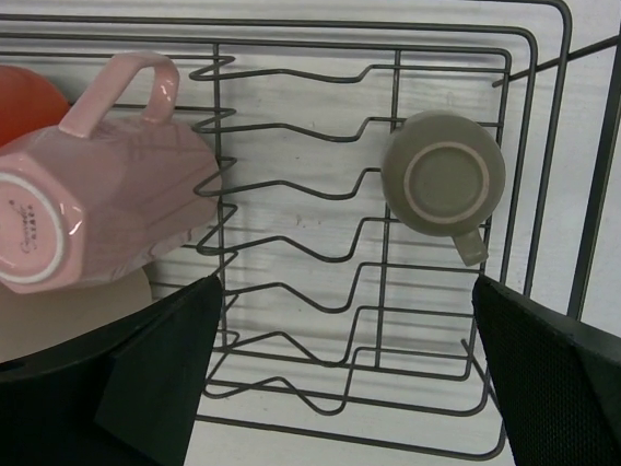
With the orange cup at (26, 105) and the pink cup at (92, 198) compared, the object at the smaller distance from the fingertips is the pink cup.
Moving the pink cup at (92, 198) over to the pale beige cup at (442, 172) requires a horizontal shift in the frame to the right.
